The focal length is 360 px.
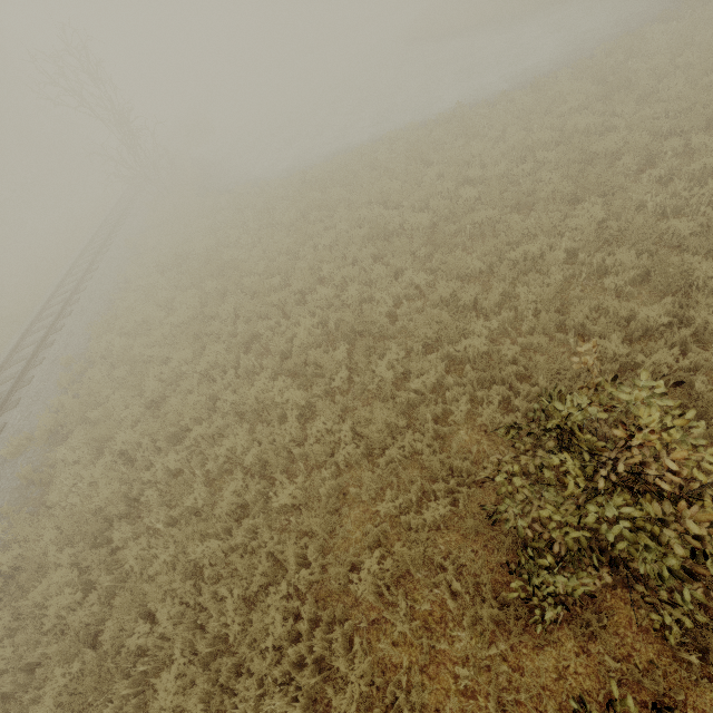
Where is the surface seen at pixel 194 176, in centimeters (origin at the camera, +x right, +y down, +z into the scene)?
(-1131, -1255, 2488)

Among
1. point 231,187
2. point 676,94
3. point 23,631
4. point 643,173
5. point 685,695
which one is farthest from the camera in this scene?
point 231,187

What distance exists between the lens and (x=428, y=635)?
4.28 m

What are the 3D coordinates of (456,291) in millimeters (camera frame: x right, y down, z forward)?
(2168, -1417, 7750)

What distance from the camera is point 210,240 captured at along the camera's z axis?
14555mm

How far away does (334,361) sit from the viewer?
24.3ft

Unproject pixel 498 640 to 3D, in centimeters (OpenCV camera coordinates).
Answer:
(161, 321, 403)

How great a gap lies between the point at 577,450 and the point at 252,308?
8601mm

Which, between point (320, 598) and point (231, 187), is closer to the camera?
point (320, 598)

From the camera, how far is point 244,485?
6.07m

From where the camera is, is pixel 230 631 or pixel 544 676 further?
pixel 230 631

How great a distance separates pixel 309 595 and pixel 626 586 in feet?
12.5

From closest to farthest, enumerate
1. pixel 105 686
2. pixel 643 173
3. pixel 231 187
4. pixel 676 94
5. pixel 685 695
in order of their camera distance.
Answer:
pixel 685 695 → pixel 105 686 → pixel 643 173 → pixel 676 94 → pixel 231 187

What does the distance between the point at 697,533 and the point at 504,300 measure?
5415 millimetres

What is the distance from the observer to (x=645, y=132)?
864 cm

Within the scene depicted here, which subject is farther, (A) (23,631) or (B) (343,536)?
(A) (23,631)

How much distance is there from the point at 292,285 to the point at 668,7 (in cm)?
1960

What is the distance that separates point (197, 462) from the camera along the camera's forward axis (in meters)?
7.31

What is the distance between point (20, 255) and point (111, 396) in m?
29.7

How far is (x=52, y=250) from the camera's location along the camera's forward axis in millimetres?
25188

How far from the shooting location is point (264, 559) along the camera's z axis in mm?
5203
